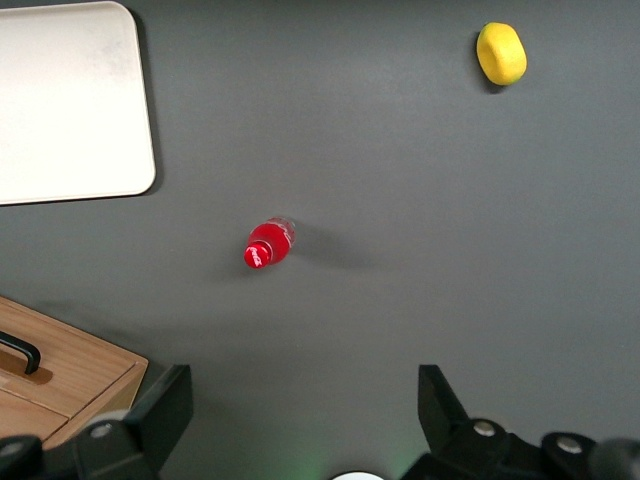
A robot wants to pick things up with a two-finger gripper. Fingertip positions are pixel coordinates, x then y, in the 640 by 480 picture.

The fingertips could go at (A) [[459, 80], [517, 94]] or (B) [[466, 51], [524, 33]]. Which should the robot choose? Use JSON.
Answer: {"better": "B", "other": "slips"}

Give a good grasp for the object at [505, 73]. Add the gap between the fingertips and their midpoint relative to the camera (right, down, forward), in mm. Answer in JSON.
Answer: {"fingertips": [[470, 48], [527, 65]], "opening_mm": 85, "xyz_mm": [242, -255, 529]}

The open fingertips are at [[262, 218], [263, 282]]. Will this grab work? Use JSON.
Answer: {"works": true}

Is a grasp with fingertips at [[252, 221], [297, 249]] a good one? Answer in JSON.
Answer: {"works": false, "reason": "slips"}

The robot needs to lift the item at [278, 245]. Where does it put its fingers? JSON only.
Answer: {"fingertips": [[243, 233], [287, 262]]}

